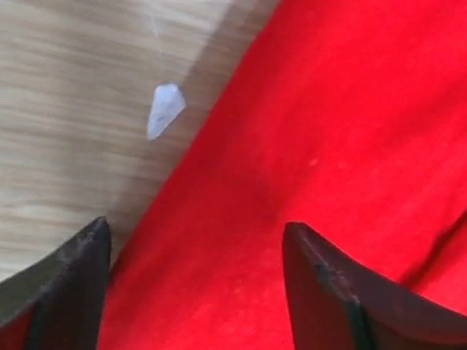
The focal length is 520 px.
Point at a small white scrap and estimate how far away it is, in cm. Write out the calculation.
Position in the image: (167, 102)
Opposite edges: (161, 134), (173, 84)
Size in the image = sqrt((173 - 161)^2 + (134 - 84)^2) = 51 px
Actual size: about 1.4 cm
Distance from the camera = focal length * actual size / size in the image = 520 * 1.4 / 51 = 14.3 cm
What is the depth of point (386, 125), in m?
0.16
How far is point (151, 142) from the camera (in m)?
0.15
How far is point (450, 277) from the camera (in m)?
0.19
